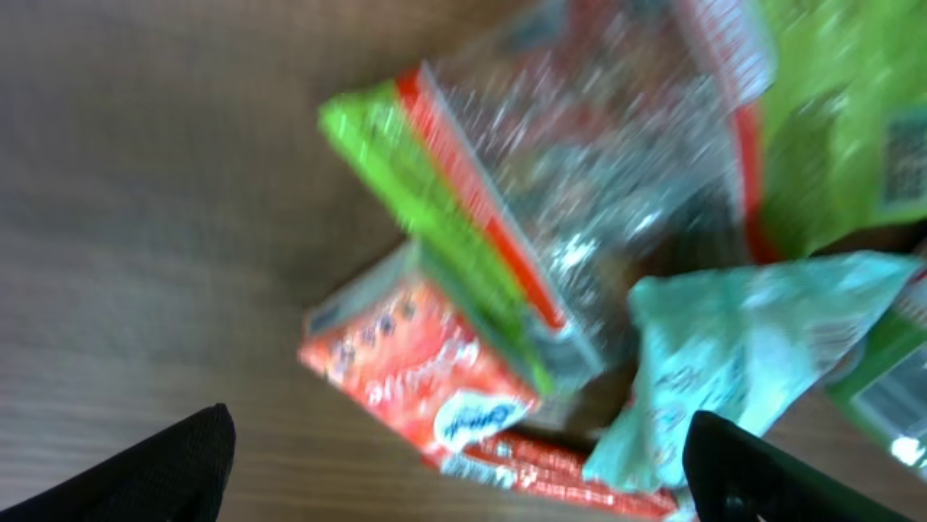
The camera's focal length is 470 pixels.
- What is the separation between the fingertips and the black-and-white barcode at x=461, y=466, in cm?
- My estimate: 12.9 cm.
